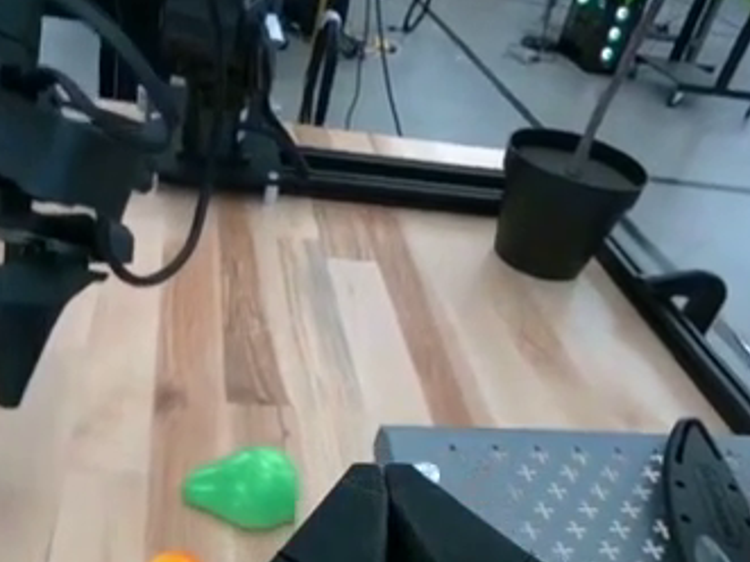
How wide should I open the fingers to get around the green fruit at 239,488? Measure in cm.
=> 4.0
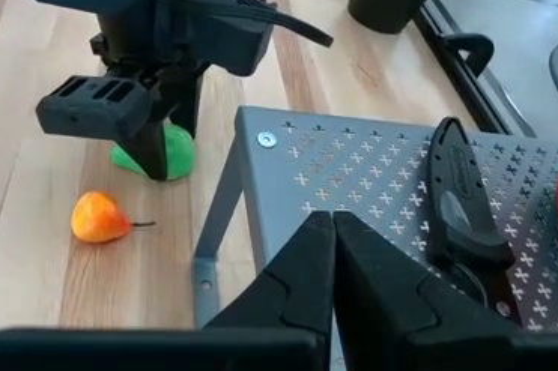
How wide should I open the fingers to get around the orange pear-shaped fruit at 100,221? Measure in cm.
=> 3.0
